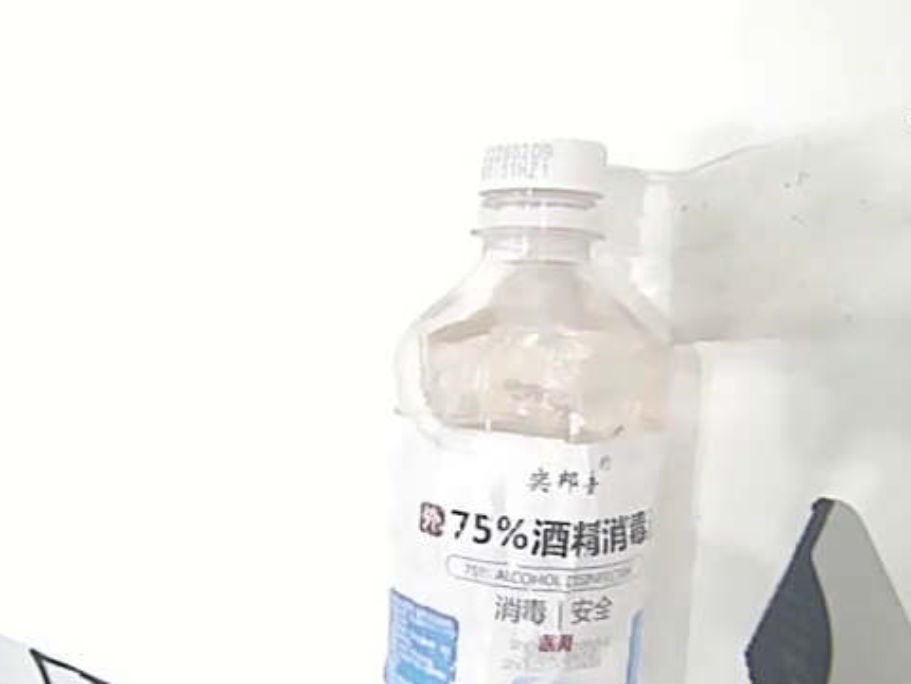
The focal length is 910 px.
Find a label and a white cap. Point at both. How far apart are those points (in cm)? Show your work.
Label: at (516, 561), depth ≈ 20.2 cm
White cap: at (516, 165), depth ≈ 19.7 cm
Offset across the image ≈ 8.7 cm
Depth offset = 20.2 - 19.7 = 0.5 cm
Straight-line distance = sqrt(offset across the image^2 + depth offset^2) = sqrt(8.7^2 + 0.5^2) = 8.7 cm
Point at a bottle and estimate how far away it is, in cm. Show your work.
Pixel: (525, 381)
Opposite edges: (392, 508), (652, 521)
Apparent size = sqrt((652 - 392)^2 + (521 - 508)^2) = 260 px
Physical size ≈ 6.0 cm
Depth = focal length * physical size / apparent size = 910 * 6.0 / 260 = 21.0 cm
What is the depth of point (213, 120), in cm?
28.0
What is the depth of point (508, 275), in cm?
20.5
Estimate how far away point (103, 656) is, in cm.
34.2
